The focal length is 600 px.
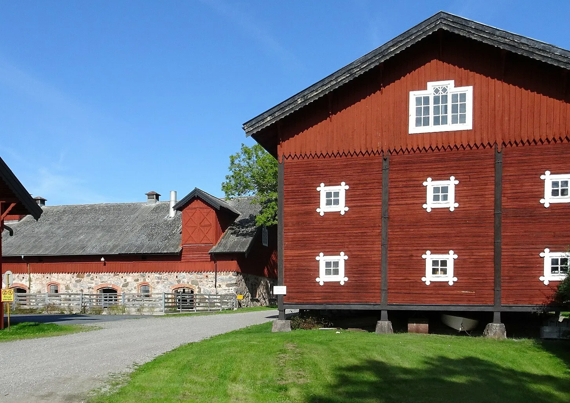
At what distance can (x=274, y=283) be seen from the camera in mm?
43098

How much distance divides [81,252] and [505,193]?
2868cm

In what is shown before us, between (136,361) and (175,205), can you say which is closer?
(136,361)

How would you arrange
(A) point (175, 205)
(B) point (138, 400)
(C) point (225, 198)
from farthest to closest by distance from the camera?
(C) point (225, 198)
(A) point (175, 205)
(B) point (138, 400)

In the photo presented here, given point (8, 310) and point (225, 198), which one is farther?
point (225, 198)

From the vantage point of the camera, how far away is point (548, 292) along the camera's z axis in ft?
54.0

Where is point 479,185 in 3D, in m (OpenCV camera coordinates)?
(5.53, -0.45, 17.12)

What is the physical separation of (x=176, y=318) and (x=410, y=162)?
48.5 feet

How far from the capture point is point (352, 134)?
18.1m

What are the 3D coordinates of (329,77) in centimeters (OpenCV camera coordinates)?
(130, -366, 1774)

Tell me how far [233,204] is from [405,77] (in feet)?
84.3

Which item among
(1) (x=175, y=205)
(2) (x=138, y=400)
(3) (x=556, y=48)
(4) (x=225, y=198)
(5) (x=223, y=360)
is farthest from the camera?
(4) (x=225, y=198)

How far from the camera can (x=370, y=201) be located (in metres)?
17.9

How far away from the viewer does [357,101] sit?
18.1m

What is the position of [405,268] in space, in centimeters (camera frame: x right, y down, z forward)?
(350, 195, 1748)

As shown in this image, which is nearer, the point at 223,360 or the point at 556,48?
the point at 223,360

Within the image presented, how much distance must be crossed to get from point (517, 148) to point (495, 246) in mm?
2835

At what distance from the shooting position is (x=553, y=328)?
1623 centimetres

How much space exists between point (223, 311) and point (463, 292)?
1972cm

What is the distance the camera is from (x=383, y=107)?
17.9 m

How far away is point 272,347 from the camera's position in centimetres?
1362

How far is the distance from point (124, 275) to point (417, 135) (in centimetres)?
2523

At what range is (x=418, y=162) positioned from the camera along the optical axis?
57.7 ft
